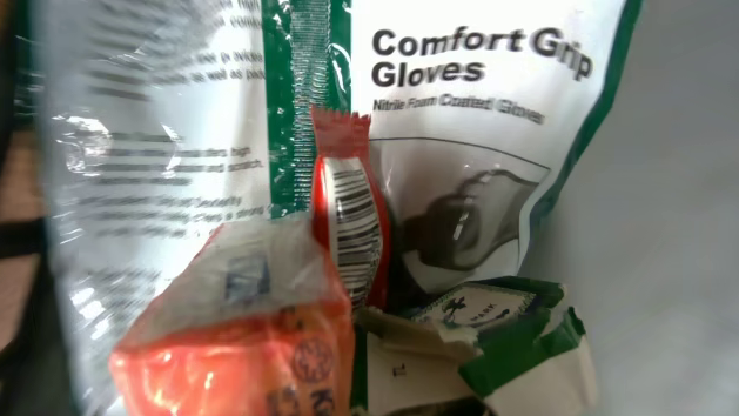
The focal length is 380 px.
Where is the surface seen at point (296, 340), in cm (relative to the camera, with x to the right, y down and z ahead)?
(-1.1, 2.0, 5.8)

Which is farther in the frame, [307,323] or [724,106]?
[724,106]

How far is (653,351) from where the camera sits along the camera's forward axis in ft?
0.479

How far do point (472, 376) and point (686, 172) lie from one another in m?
0.128

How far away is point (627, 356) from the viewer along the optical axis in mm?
146

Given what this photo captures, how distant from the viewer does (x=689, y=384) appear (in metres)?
0.148

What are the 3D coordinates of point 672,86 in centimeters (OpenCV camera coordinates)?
(11.1, -4.4, 13.7)

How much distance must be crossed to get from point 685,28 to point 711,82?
2.2 centimetres

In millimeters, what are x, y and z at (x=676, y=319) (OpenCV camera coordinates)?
(118, 43, 145)

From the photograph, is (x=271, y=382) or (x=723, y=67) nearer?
(x=271, y=382)

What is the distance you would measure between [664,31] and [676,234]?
0.074m

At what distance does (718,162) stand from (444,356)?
0.140m

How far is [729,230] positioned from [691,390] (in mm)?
64

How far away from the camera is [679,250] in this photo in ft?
0.456

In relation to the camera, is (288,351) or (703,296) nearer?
(288,351)

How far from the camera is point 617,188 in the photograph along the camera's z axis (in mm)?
132

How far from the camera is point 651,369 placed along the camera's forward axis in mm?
147

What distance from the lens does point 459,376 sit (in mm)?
69

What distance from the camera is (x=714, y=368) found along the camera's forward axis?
0.147 m

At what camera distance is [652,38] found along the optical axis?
13.6 cm
